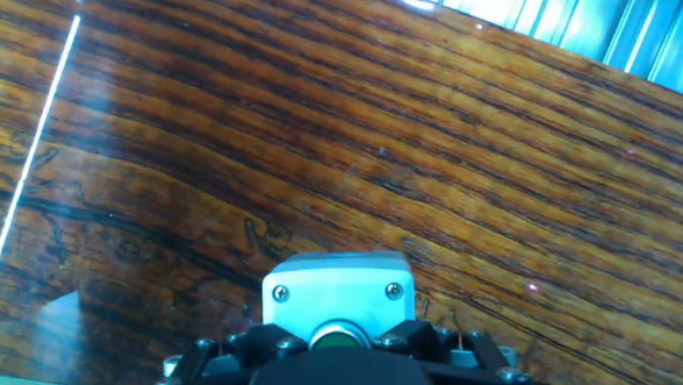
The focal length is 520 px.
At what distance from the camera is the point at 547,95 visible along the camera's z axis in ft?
1.410

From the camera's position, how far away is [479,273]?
446 millimetres

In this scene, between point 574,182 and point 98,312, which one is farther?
point 98,312

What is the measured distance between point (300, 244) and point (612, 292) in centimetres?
26.6

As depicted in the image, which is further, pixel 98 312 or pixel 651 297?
pixel 98 312

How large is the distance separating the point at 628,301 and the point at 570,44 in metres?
0.219

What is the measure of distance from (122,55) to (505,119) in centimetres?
32.7

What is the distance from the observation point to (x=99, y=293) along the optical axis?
46.7 cm

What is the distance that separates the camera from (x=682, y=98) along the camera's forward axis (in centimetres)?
42.3

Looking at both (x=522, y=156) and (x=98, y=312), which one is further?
(x=98, y=312)

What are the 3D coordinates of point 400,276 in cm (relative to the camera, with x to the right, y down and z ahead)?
(1.9, 2.8, 17.4)

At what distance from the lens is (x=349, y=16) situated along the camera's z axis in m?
0.433

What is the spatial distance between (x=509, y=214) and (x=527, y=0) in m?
0.176

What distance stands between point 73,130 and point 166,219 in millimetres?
109

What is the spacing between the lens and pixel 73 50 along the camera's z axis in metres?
0.449

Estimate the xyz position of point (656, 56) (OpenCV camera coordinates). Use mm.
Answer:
(256, -110, 422)

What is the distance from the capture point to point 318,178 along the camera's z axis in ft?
1.467

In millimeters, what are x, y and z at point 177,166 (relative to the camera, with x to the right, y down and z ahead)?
(-141, -22, 453)

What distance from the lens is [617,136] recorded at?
429mm

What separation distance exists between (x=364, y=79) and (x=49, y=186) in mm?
287

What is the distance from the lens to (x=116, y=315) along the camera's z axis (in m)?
0.468
